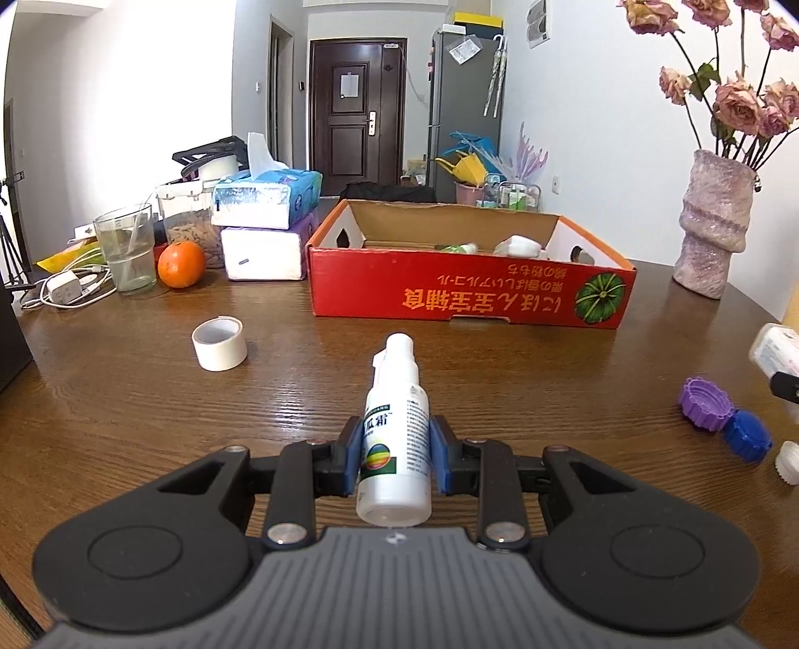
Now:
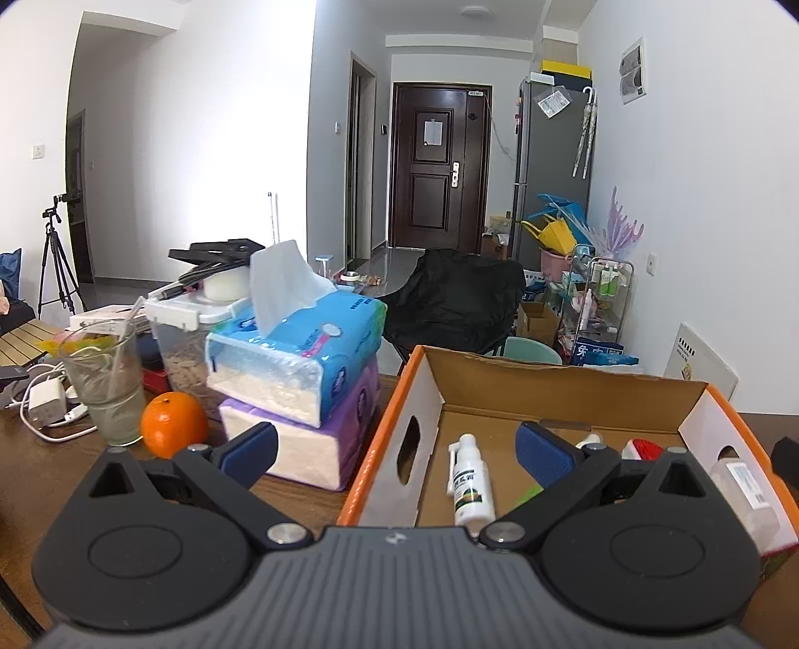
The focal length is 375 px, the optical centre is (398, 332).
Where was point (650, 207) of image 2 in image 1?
[553, 136]
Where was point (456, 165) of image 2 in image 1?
[372, 114]
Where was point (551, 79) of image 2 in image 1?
[462, 29]
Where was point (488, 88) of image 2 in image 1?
[403, 40]
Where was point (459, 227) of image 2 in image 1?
[378, 172]
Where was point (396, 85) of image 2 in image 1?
[312, 43]
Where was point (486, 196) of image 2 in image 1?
[403, 142]
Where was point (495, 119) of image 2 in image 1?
[410, 69]
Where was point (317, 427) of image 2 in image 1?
[287, 229]
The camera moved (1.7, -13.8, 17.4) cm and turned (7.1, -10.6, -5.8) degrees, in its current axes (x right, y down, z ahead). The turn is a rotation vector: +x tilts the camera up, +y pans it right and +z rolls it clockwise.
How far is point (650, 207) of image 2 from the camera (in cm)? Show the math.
Match in image 1: (553, 136)
Lens distortion: too large to triangulate
Depth by eye ≈ 139.5 cm
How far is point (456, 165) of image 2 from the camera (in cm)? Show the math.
Match in image 1: (372, 114)
Lens distortion: too large to triangulate
Depth by eye ≈ 404.5 cm
